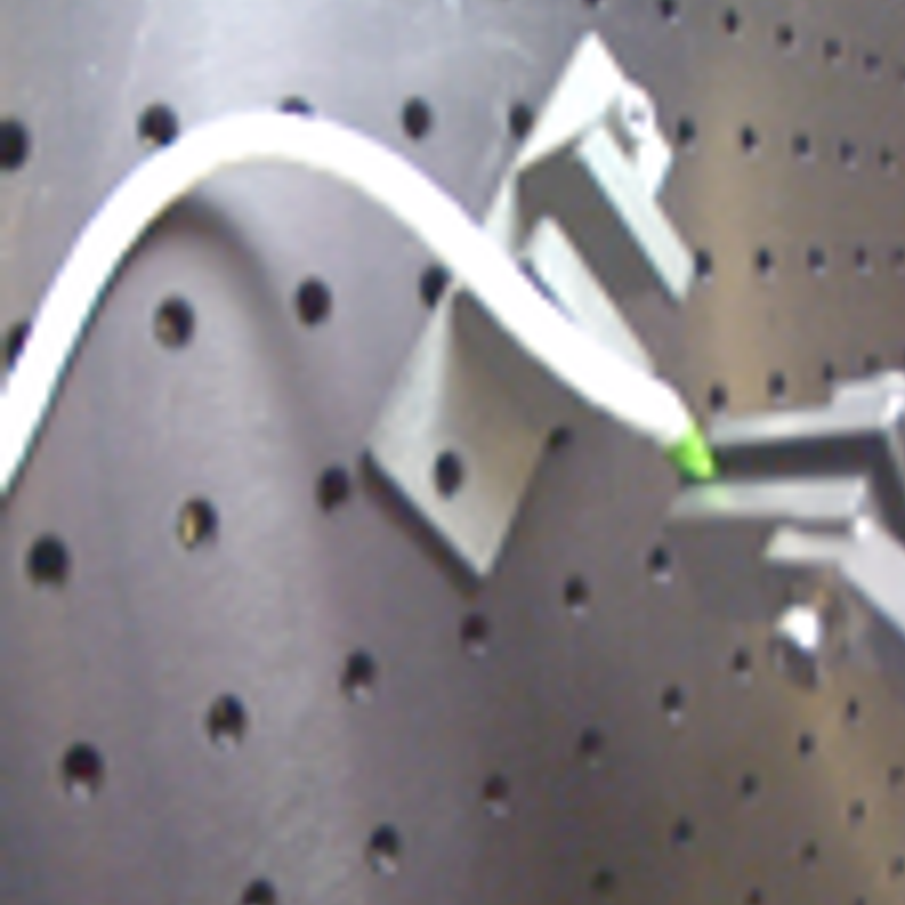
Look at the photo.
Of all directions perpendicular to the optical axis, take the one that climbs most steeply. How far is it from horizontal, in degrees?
31

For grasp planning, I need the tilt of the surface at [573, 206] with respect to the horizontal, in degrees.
82

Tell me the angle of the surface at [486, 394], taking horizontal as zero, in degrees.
1

